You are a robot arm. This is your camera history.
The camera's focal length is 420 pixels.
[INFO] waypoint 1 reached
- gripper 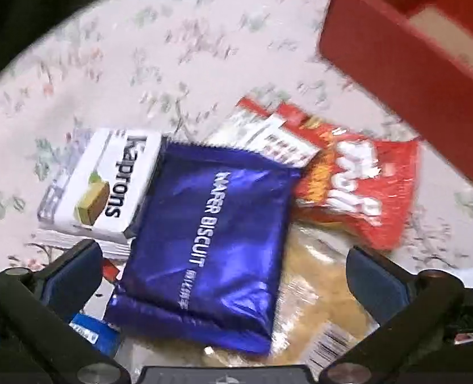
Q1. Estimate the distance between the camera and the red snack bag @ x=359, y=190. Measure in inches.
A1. 9.4

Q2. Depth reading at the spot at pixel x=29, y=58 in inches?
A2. 11.3

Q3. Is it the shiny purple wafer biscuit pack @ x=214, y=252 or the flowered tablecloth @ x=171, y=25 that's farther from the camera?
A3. flowered tablecloth

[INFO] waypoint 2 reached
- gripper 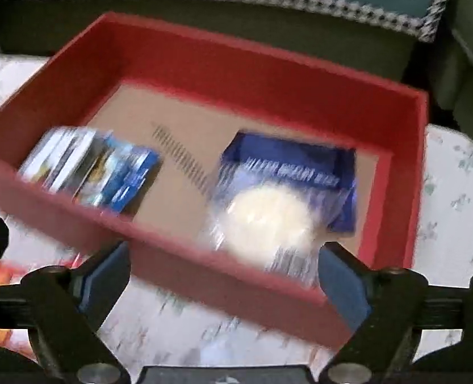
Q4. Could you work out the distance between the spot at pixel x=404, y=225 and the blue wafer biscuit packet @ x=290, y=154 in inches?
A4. 4.6

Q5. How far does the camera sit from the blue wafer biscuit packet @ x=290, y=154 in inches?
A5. 12.6

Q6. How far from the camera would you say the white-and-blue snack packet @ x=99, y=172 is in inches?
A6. 11.7

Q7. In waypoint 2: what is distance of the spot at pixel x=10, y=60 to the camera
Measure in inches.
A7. 16.2

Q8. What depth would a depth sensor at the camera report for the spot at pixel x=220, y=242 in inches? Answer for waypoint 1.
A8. 7.6

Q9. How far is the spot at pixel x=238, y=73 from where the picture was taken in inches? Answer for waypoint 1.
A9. 11.6

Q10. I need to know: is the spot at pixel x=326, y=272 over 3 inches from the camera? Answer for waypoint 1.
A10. Yes

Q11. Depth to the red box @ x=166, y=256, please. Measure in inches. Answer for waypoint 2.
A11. 8.6

